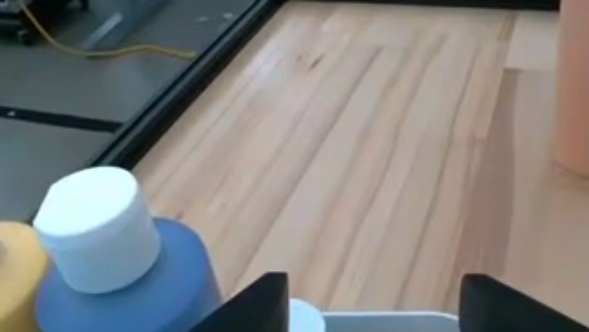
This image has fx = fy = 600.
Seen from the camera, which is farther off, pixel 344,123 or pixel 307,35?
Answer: pixel 307,35
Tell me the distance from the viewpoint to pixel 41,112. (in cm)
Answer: 233.7 centimeters
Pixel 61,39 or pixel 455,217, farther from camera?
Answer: pixel 61,39
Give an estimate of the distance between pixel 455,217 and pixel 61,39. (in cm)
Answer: 280.0 centimeters
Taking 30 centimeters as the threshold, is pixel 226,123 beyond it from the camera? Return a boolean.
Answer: true
